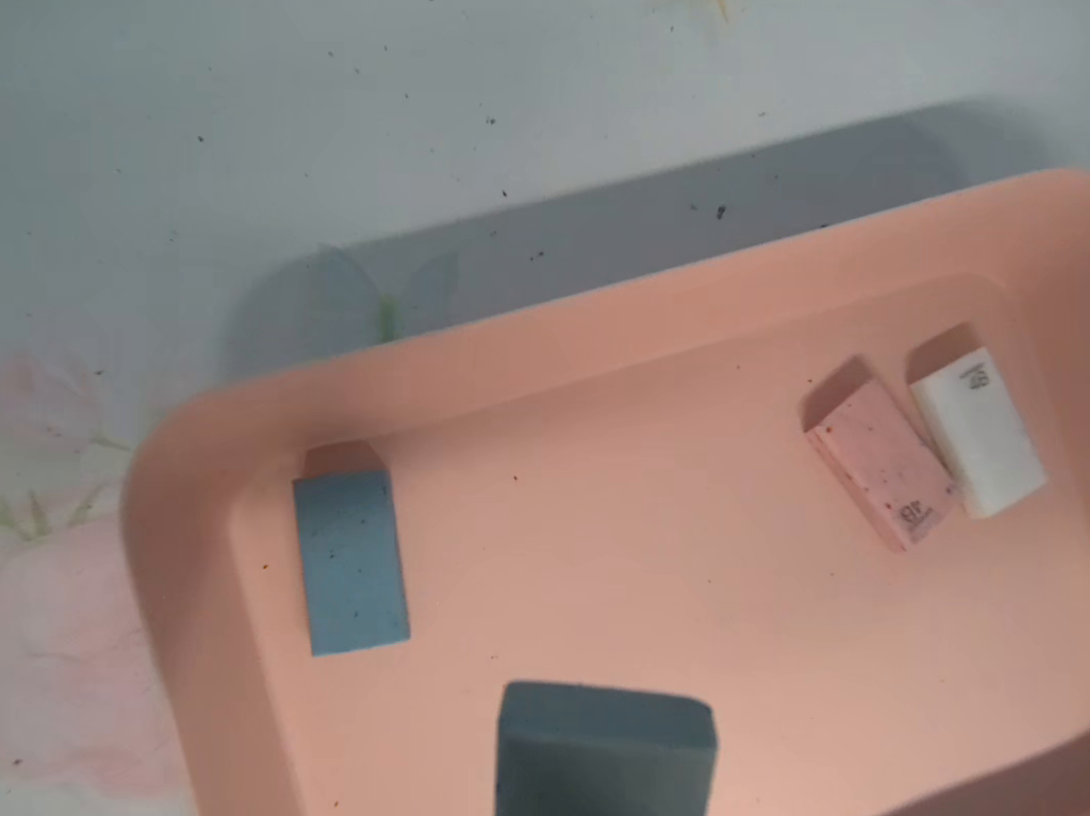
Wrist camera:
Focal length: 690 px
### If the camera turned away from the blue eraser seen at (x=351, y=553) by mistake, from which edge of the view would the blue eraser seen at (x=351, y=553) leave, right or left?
Left

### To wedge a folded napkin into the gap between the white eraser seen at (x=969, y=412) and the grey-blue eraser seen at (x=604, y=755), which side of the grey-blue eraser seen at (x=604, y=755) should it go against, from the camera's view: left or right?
Right

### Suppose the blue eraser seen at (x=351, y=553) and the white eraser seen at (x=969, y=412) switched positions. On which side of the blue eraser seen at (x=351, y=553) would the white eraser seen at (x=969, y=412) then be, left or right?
Left

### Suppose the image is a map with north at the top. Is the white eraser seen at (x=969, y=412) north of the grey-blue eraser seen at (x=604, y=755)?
Yes

